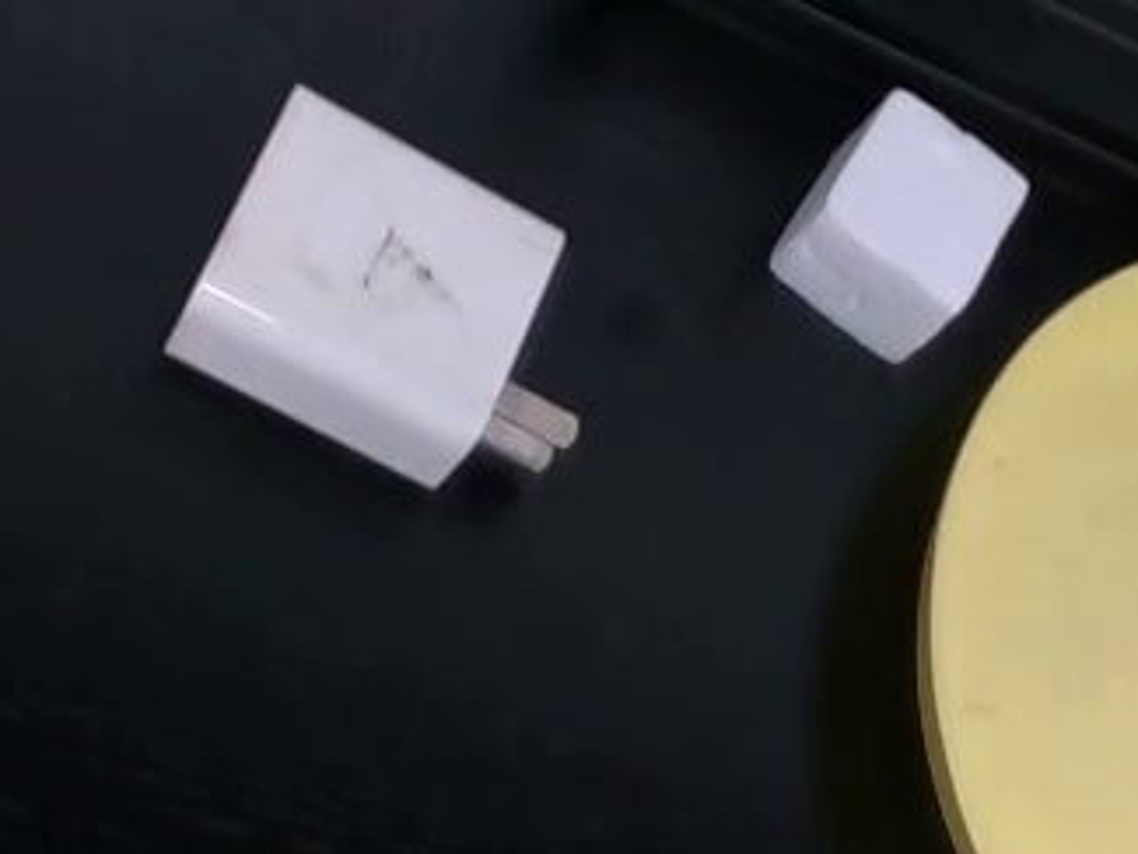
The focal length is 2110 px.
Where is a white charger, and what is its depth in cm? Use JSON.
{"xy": [372, 285], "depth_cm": 36.3}
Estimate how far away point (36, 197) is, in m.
0.373
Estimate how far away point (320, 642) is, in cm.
36.8
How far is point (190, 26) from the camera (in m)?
0.396
